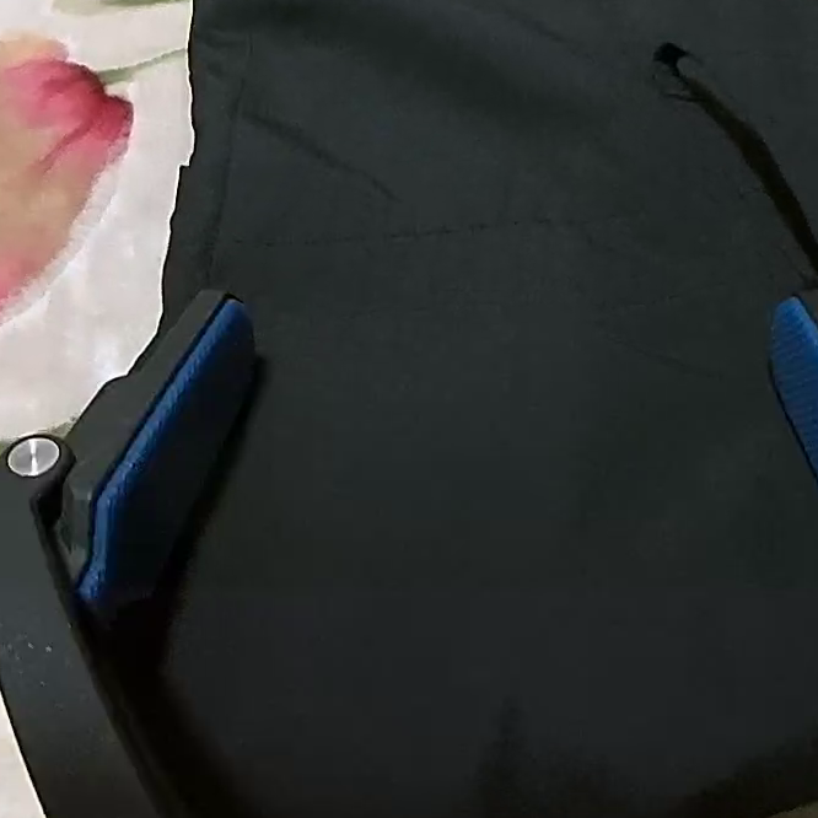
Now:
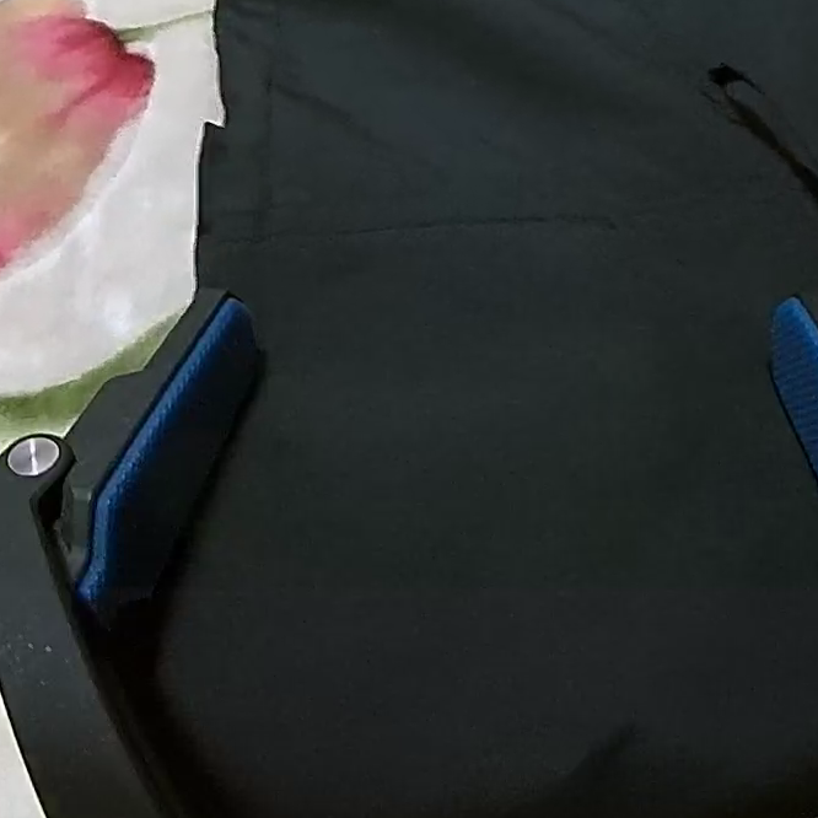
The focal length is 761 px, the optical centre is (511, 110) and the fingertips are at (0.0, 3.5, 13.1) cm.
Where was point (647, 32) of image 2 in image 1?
[613, 39]
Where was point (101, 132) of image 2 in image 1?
[84, 176]
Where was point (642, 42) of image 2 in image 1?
[609, 49]
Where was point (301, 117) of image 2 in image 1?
[276, 144]
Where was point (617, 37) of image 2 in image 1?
[583, 45]
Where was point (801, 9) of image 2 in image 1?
[768, 16]
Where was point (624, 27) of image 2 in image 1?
[590, 35]
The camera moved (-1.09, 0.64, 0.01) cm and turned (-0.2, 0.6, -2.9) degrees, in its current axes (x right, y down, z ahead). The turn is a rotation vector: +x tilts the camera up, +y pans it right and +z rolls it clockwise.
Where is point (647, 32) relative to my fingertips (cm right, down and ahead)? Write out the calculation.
Same point in image 1: (613, 39)
Lens distortion: small
With the camera's turn undone = (613, 39) rotated by (0.2, -0.6, 2.9) degrees = (608, 41)
Parallax in x = 608 − 647 = -39 px
Pixels from centre = 608 − 511 = 97 px
Depth = (focal length × move right − pixels from centre × move ahead) ÷ parallax = (761 × (-1.09) − 97 × 0.01) ÷ (-39) = (-829.49 − 0.97) ÷ (-39) = -830.46 ÷ (-39) = 21.3 cm
Right of the camera = (x − centre x) × depth ÷ focal length = (647 − 511) × 21.3 ÷ 761 = 3.8 cm
Down from the camera = (y − centre y) × depth ÷ focal length = (32 − 110) × 21.3 ÷ 761 = -2.2 cm
From the fingertips = (right, down, depth) − fingertips = (3.8, -2.2, 21.3) − (0.0, 3.5, 13.1) = (3.8, -5.7, 8.2) cm
Between the fingers? no
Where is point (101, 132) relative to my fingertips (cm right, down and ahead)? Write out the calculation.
Same point in image 1: (84, 176)
Lens distortion: too large to triangulate
Estimated depth ≈ 21.2 cm
Right of the camera ≈ -12.8 cm
Down from the camera ≈ 0.7 cm
From the fingertips = (right, down, depth) − fingertips = (-12.8, 0.7, 21.2) − (0.0, 3.5, 13.1) = (-12.8, -2.8, 8.1) cm
Between the fingers? no
